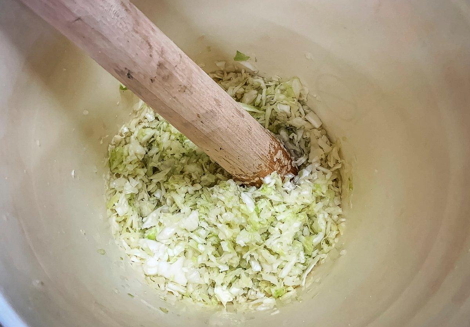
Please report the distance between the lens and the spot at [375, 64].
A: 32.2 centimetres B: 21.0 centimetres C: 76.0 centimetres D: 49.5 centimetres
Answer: A
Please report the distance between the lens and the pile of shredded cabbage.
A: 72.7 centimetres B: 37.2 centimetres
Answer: B
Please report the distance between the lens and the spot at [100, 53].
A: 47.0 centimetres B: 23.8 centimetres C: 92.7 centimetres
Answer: B
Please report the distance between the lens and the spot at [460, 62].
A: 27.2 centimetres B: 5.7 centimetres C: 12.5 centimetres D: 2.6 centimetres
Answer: A
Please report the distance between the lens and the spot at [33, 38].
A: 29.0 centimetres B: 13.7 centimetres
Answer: A
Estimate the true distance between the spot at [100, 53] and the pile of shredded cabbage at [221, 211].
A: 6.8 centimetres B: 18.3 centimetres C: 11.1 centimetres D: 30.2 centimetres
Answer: B
